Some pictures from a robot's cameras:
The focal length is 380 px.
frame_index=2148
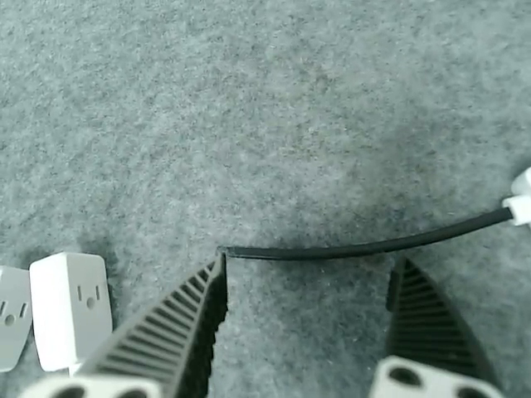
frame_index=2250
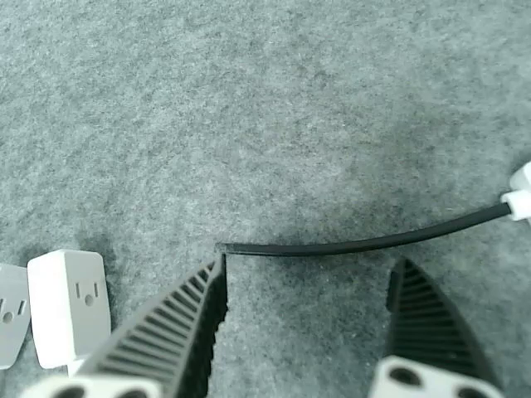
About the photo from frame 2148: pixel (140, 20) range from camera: 218 millimeters
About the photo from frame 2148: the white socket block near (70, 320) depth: 148 millimeters
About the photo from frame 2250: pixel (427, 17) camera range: 175 millimeters
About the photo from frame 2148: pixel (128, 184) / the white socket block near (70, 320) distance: 68 millimeters
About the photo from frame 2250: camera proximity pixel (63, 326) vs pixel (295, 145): pixel (63, 326)
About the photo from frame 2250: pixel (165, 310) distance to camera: 99 millimeters
